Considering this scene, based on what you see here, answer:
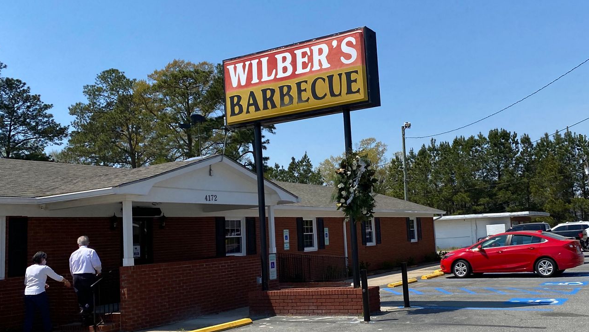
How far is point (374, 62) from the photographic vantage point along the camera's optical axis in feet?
39.1

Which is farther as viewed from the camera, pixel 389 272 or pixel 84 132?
pixel 84 132

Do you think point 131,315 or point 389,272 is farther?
point 389,272

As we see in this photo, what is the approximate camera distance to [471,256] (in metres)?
18.6

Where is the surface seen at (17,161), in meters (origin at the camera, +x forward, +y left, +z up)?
(15.56, 7.77, 0.12)

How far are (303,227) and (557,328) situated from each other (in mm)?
13070

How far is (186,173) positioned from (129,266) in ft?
8.67

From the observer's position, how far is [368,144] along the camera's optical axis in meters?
60.3

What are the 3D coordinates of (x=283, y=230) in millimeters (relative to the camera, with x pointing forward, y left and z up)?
(19906, 407, -2319)

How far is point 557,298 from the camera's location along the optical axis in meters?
12.1

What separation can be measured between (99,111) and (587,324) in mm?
40254

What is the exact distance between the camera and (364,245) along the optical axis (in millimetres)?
24393

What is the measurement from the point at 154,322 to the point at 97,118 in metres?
34.0

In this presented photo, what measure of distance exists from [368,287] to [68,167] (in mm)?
9803

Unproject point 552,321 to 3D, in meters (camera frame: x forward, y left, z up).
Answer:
(9.34, -4.35, -2.61)

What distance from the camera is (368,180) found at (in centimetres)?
1152

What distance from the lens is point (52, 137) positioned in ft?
135

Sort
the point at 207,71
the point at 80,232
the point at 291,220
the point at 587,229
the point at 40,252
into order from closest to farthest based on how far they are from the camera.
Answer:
the point at 40,252 < the point at 80,232 < the point at 291,220 < the point at 587,229 < the point at 207,71

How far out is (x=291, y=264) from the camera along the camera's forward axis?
17.2 metres

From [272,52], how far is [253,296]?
5580mm

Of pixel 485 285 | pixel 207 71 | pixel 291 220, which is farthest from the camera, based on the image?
pixel 207 71

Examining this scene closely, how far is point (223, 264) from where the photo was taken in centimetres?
1357

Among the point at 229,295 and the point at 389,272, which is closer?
the point at 229,295
